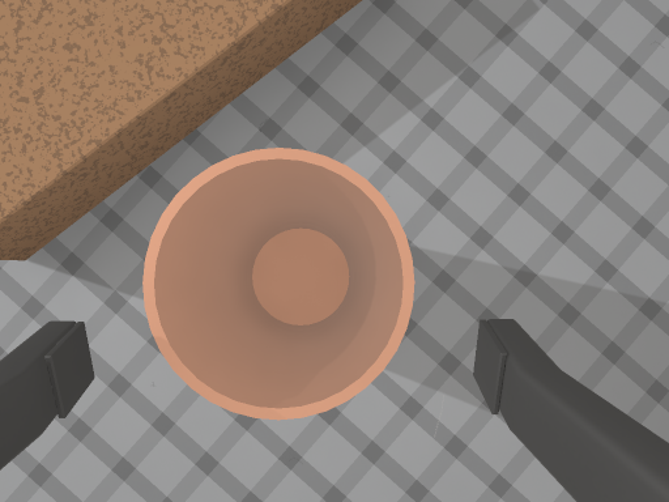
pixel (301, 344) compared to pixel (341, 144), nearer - pixel (301, 344)
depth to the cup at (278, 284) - 22.6 cm
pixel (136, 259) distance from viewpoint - 23.0 cm
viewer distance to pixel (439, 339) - 23.0 cm
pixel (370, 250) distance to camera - 16.8 cm
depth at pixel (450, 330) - 23.0 cm
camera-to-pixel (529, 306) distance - 23.1 cm
